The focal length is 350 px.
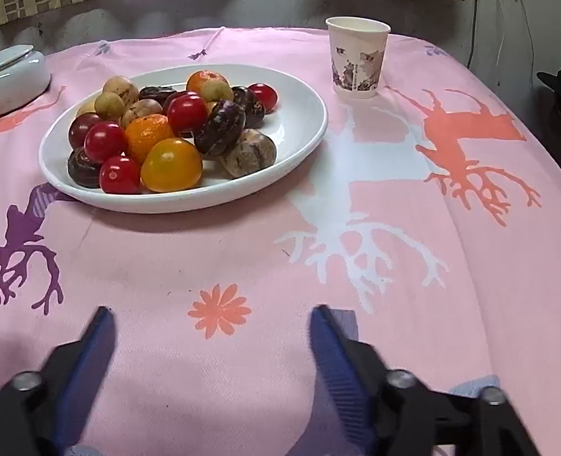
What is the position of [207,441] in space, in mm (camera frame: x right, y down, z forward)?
(-28, 95, 130)

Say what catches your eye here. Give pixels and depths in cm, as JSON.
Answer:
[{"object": "paper cup", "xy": [357, 56], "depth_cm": 32.7}]

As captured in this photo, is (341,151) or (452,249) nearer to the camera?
(452,249)

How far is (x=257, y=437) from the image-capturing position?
133mm

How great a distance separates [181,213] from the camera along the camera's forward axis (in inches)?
9.04

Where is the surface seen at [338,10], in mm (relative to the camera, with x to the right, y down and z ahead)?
(204, -645, 887)

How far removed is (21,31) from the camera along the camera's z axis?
841mm

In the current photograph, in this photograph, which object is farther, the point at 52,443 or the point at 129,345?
the point at 129,345

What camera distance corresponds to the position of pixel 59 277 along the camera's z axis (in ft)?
0.605

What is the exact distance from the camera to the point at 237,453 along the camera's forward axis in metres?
0.127

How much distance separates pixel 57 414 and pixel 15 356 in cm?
13.8

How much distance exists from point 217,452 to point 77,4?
125.6 centimetres

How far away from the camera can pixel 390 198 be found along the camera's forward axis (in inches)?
9.54

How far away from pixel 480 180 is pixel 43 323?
1.087 feet

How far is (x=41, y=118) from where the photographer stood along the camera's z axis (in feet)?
1.131

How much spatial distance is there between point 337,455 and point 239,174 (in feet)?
0.595

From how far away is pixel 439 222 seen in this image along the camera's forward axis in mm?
224

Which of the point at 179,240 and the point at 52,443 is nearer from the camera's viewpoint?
the point at 52,443
